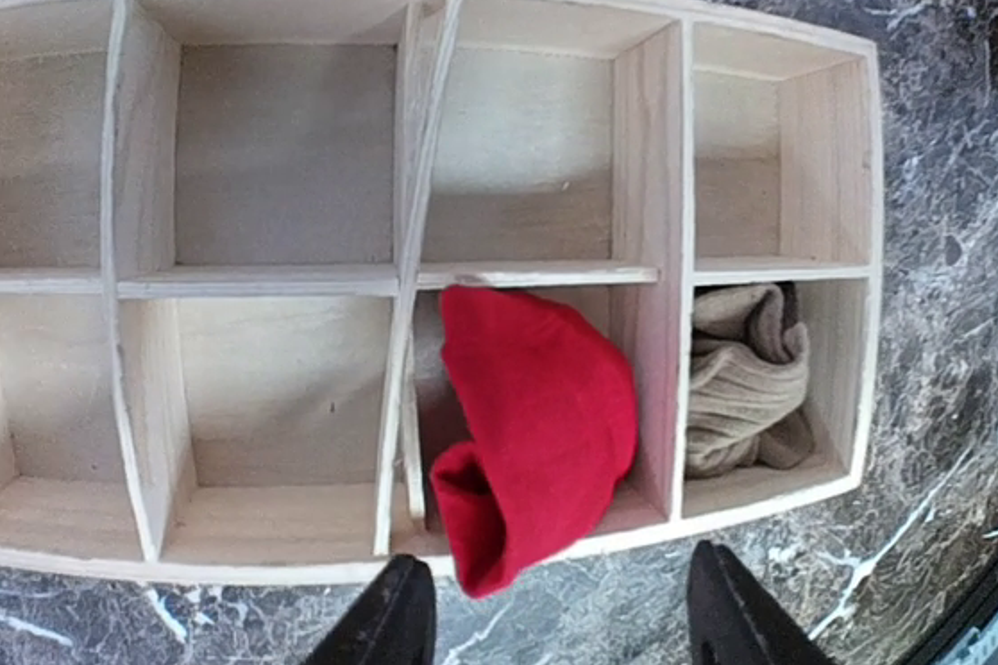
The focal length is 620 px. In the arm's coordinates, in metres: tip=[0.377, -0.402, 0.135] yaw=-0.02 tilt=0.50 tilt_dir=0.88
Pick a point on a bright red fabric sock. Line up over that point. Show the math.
Bright red fabric sock: pixel (546, 390)
Where the gripper would land: (509, 498)
Gap right in the picture ≈ 0.015 m
Gap up in the picture ≈ 0.017 m
Picture right, in the arm's axes = (cos(yaw), sin(yaw)) = (cos(-0.02), sin(-0.02)) = (1.000, -0.020)
Picture up, in the arm's axes = (-sin(yaw), cos(yaw)) = (0.020, 1.000)
Move = gap right · picture right + gap up · picture up = 0.015 · (1.000, -0.020) + 0.017 · (0.020, 1.000) = (0.015, 0.017) m
Target = tip + move = (0.377, -0.402) + (0.015, 0.017) = (0.392, -0.385) m
Length of the move = √(0.015² + 0.017²) = 0.023 m
Lined up already (within 0.02 m)? 0.023 ≥ 0.02, so no
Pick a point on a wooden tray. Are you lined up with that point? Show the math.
Wooden tray: pixel (251, 163)
Where the gripper would land: (509, 498)
Gap right in the picture ≈ -0.062 m
Gap up in the picture ≈ 0.079 m
Picture right, in the arm's axes = (cos(yaw), sin(yaw)) = (cos(-0.02), sin(-0.02)) = (1.000, -0.020)
Picture up, in the arm's axes = (-sin(yaw), cos(yaw)) = (0.020, 1.000)
Move = gap right · picture right + gap up · picture up = -0.062 · (1.000, -0.020) + 0.079 · (0.020, 1.000) = (-0.060, 0.080) m
Target = tip + move = (0.377, -0.402) + (-0.060, 0.080) = (0.317, -0.322) m
Length of the move = √((-0.060)² + 0.080²) = 0.100 m
Lined up (within 0.02 m)? 0.100 ≥ 0.02, so no
